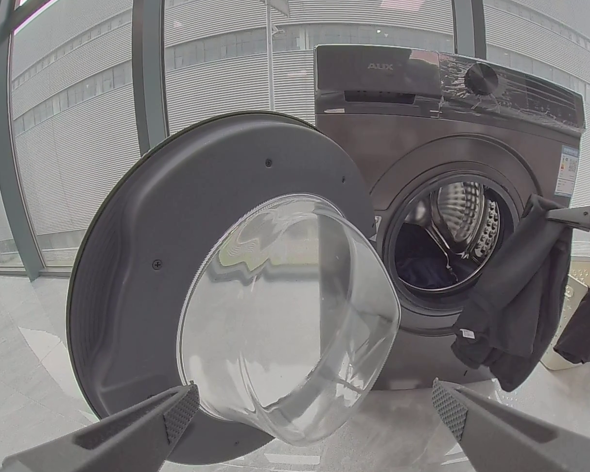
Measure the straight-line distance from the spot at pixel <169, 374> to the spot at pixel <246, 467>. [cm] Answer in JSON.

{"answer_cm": 50.6}

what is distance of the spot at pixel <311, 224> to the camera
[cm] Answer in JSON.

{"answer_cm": 28.0}

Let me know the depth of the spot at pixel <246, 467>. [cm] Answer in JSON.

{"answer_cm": 45.1}

